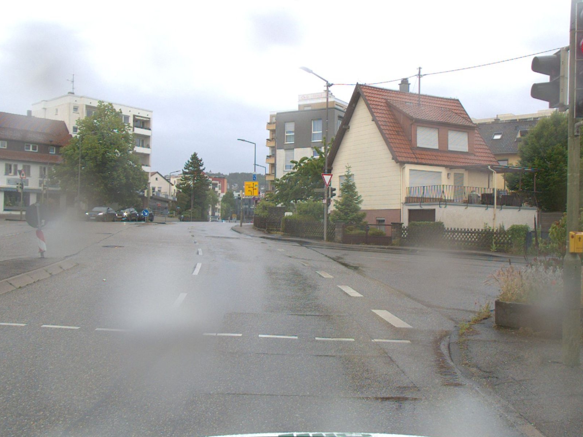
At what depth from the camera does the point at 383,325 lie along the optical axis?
824 cm

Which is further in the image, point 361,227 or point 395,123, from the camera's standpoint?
point 395,123

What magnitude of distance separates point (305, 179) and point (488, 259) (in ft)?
74.7

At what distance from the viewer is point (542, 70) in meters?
6.19

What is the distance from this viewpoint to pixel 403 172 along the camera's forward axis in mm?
33101

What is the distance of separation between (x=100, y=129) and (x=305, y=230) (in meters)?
47.0

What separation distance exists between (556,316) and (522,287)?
1262 millimetres

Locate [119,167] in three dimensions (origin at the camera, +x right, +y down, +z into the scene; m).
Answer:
(-21.23, -6.03, 72.79)

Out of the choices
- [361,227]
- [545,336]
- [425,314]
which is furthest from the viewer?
[361,227]

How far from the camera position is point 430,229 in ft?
92.1

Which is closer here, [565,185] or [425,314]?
[425,314]

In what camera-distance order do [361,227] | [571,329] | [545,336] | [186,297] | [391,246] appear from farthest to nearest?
[361,227], [391,246], [186,297], [545,336], [571,329]

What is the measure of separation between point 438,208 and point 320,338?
79.9ft

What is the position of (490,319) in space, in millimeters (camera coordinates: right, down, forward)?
(2810, 1360, 8318)

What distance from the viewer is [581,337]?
576 cm

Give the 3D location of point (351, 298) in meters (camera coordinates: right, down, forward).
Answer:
(1.12, 1.42, 10.94)

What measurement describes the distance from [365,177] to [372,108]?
3956 mm

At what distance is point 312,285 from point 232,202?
50748 mm

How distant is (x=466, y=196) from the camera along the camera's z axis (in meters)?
35.1

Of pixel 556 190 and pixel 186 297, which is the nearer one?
pixel 186 297

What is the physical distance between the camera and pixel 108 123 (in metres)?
71.7

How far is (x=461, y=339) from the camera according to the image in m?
6.98

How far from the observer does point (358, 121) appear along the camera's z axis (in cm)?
3673
